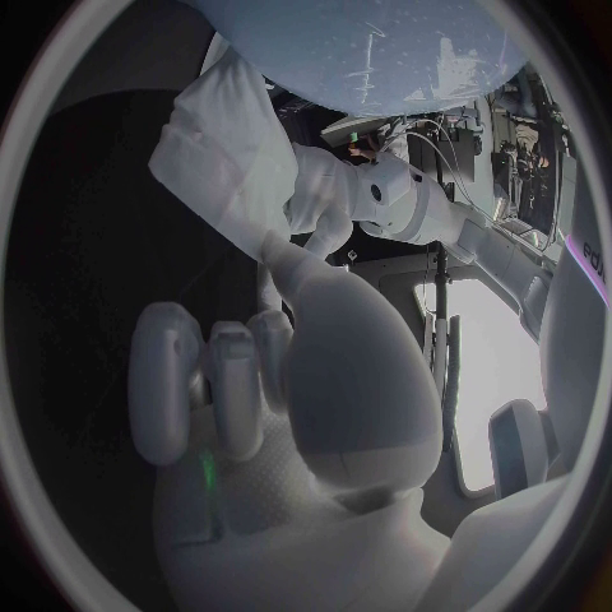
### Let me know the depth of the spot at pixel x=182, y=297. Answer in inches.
18.2 in.

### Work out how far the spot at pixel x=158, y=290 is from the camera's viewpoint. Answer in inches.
15.0 in.

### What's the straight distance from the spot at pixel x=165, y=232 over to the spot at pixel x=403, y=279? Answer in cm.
251.2 cm.

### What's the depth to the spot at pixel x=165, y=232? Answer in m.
0.400 m.

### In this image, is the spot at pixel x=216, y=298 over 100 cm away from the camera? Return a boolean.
False

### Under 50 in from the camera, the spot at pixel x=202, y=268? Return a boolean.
True

